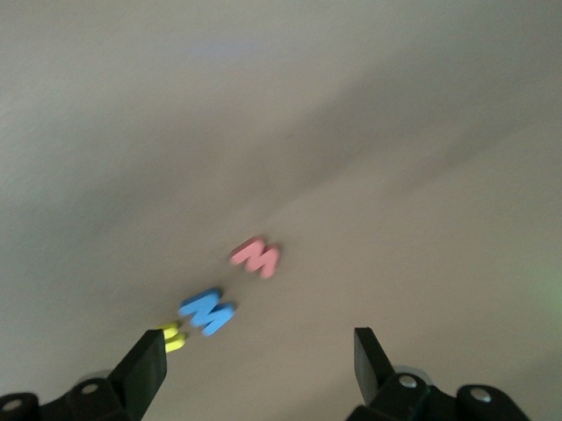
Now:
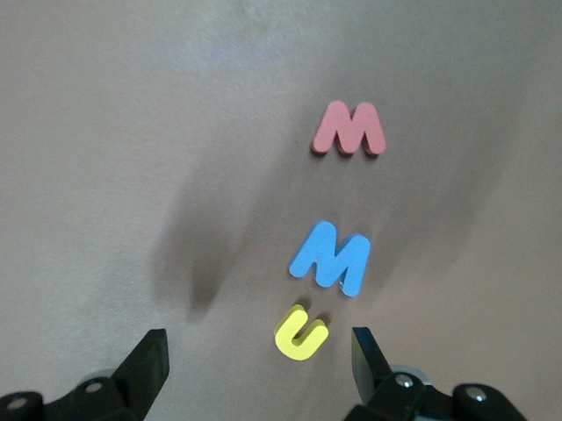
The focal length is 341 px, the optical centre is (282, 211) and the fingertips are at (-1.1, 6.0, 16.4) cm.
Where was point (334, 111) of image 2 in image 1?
[251, 248]
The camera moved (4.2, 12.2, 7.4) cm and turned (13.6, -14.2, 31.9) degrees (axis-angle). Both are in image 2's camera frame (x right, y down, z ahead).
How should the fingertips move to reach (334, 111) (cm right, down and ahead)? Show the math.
Match in image 1: (251, 248)
Lens distortion: small
Corrected for the turn = (251, 248) rotated by (-13.6, 14.2, -31.9) degrees = (382, 319)
Parallax in y = 319 − 111 = 208 px
Pixels from centre = 319 − 211 = 108 px
Depth = (focal length × move down − pixels from centre × move ahead) ÷ parallax = (341 × 12.2 − 108 × 7.4) ÷ 208 = (4160.2 − 799.2) ÷ 208 = 3361 ÷ 208 = 16.2 cm
Right of the camera = (x − centre x) × depth ÷ focal length = (334 − 282) × 16.2 ÷ 341 = 2.5 cm
Down from the camera = (y − centre y) × depth ÷ focal length = (111 − 211) × 16.2 ÷ 341 = -4.8 cm
From the fingertips = (right, down, depth) − fingertips = (2.5, -4.8, 16.2) − (-1.1, 6.0, 16.4) = (3.6, -10.8, -0.2) cm
Is that point where the fingertips would close? no
